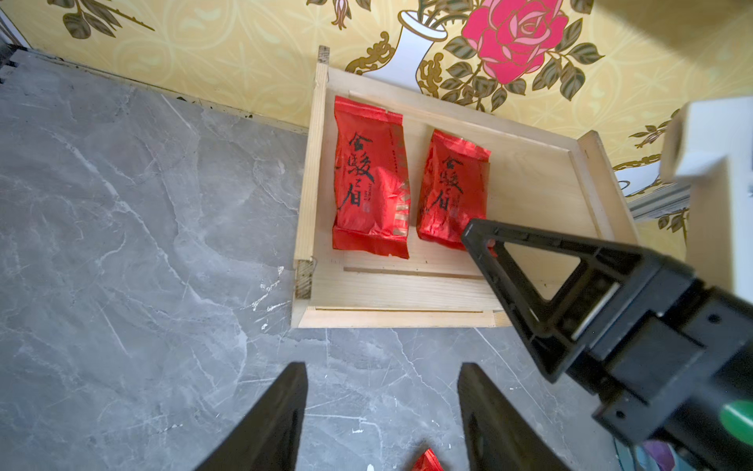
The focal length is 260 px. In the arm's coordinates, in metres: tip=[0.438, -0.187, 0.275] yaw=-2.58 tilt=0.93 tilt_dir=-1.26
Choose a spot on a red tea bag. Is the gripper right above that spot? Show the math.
Red tea bag: pixel (456, 170)
Going straight down, the gripper lands at: (308, 361)
Error right in the image ≈ 0.074 m
Error up in the image ≈ 0.125 m
Image right, in the arm's axes = (cos(yaw), sin(yaw)) = (cos(-2.58), sin(-2.58)) = (-0.846, -0.533)
Image up, in the arm's axes = (-sin(yaw), cos(yaw)) = (0.533, -0.846)
Move = error right × image right + error up × image up = 0.074 × (-0.846, -0.533) + 0.125 × (0.533, -0.846) = (0.004, -0.145) m
Target = tip + move = (0.438, -0.187) + (0.004, -0.145) = (0.442, -0.332) m
Distance to move = √(0.004² + (-0.145)²) = 0.145 m
Lined up (within 0.02 m)? 0.145 ≥ 0.02, so no
